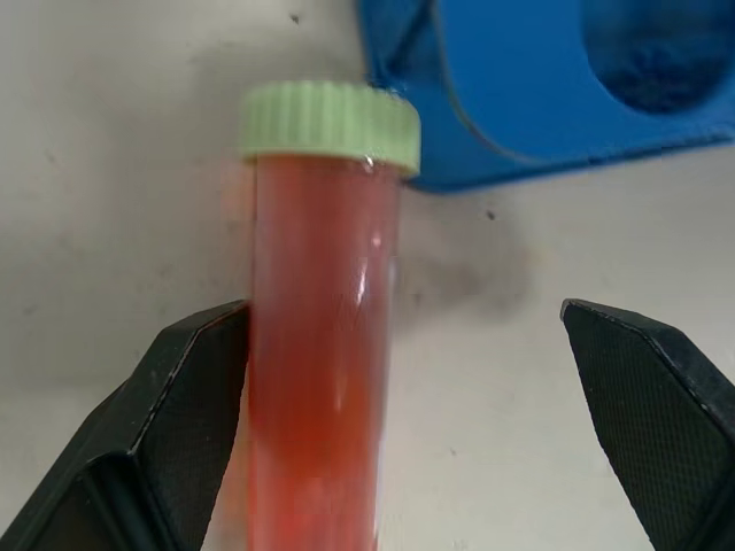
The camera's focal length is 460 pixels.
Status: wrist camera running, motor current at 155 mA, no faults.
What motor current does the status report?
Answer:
The motor current is 155 mA.
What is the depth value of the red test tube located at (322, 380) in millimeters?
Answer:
85 millimeters
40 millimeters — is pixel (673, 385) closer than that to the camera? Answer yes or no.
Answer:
no
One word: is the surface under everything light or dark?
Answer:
Light
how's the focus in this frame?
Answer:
The image is rather soft, with the tube and the blue object looking blurry.
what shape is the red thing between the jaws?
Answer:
a long cylinder
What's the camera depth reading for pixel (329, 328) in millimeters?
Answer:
83 millimeters
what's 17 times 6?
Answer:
102
